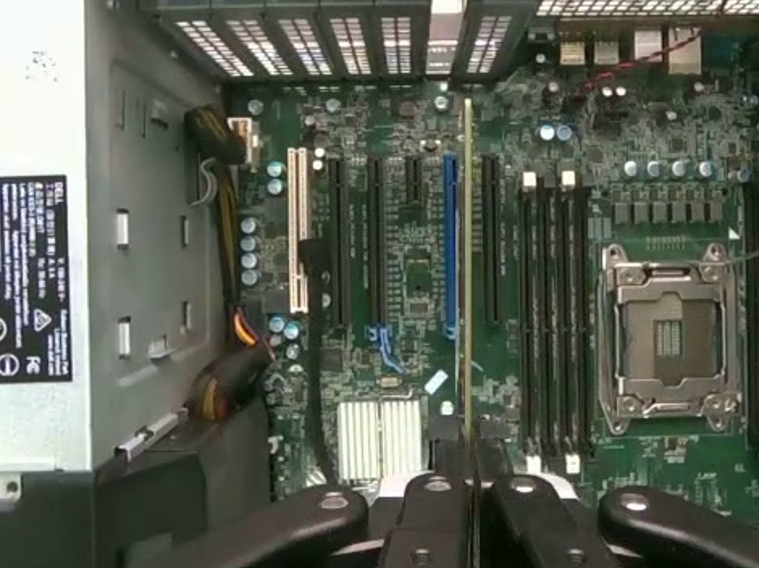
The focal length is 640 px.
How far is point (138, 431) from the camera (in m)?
0.23
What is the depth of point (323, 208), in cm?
34.3
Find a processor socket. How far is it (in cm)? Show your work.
Position in the image: (667, 315)
Endpoints: (665, 262), (670, 416)
Apparent span = √((670 − 665)² + (416 − 262)²) = 154 px
True span ≈ 8.3 cm
Distance from the camera = focal length × true span ÷ apparent span = 640 × 8.3 ÷ 154 = 34.5 cm
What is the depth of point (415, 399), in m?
0.34
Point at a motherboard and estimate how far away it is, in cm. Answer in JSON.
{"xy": [625, 254], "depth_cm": 34.5}
